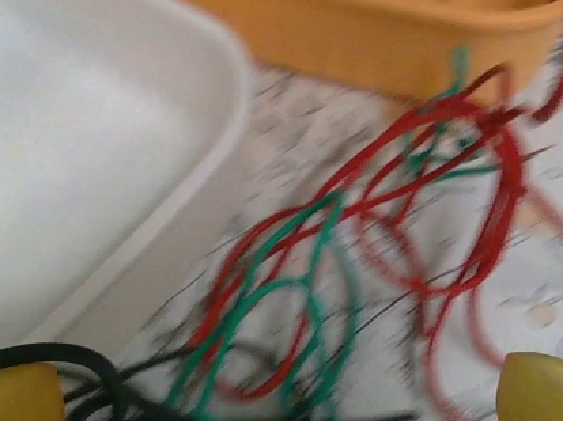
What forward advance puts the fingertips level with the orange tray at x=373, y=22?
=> About 14.1 cm.
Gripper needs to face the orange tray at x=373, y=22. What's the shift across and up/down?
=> Right: 3.8 cm, up: 4.2 cm.
